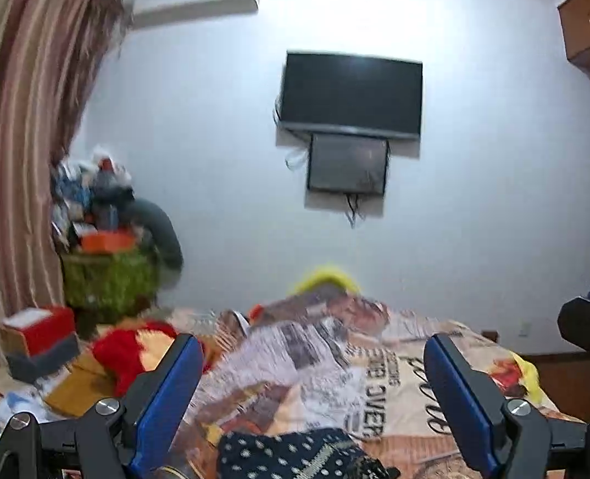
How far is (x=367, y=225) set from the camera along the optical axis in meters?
1.75

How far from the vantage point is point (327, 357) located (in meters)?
0.82

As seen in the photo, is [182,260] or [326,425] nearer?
[326,425]

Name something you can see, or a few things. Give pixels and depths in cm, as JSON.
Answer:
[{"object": "TV", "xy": [351, 98], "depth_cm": 161.5}, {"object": "cluttered green basket", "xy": [109, 274], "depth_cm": 147.2}]

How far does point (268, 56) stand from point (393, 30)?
0.72 meters

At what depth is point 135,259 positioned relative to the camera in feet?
5.33

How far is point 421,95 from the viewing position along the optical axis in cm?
156.4

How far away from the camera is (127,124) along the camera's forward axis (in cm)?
184.6

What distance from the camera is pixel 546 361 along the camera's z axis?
5.557 ft

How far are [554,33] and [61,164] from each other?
3237mm

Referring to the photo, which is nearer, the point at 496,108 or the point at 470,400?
the point at 470,400

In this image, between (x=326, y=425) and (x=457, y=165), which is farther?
(x=457, y=165)

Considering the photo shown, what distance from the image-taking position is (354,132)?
64.34 inches

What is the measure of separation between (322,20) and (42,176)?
1789 millimetres

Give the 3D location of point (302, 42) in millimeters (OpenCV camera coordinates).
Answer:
(32, -1108, 1664)

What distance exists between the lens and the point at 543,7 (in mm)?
1396

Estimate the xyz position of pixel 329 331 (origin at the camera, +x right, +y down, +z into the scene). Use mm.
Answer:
(97, 259, 919)

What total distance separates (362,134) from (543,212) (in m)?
1.18
